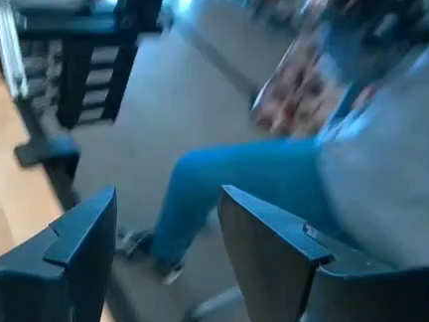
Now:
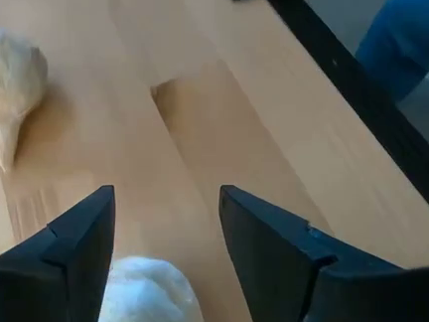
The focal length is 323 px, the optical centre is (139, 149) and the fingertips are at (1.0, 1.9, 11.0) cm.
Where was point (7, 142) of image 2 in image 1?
out of view
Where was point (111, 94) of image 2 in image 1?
out of view
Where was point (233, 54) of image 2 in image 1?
[11, 204]
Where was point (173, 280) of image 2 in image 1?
out of view
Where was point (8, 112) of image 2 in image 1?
out of view
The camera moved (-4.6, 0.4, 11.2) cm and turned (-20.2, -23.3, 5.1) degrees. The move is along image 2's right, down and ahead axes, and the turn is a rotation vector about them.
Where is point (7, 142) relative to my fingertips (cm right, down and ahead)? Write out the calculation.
In image 1: out of view, so can't triangulate
Depth ≈ 17.4 cm
Right of the camera = (x - centre x) * depth / focal length = (7 - 139) * 17.4 / 323 = -7.1 cm
Down from the camera = (y - centre y) * depth / focal length = (142 - 149) * 17.4 / 323 = -0.4 cm
Offset = (right, down, depth) - fingertips = (-7.1, -0.4, 17.4) - (1.0, 1.9, 11.0) = (-8.1, -2.3, 6.4) cm
Would closing now pinch that exact spot? no
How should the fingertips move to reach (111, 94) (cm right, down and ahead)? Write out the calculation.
In image 1: out of view, so can't triangulate
Depth ≈ 18.6 cm
Right of the camera = (x - centre x) * depth / focal length = (111 - 139) * 18.6 / 323 = -1.6 cm
Down from the camera = (y - centre y) * depth / focal length = (94 - 149) * 18.6 / 323 = -3.2 cm
Offset = (right, down, depth) - fingertips = (-1.6, -3.2, 18.6) - (1.0, 1.9, 11.0) = (-2.6, -5.1, 7.6) cm
Would closing now pinch that exact spot? no
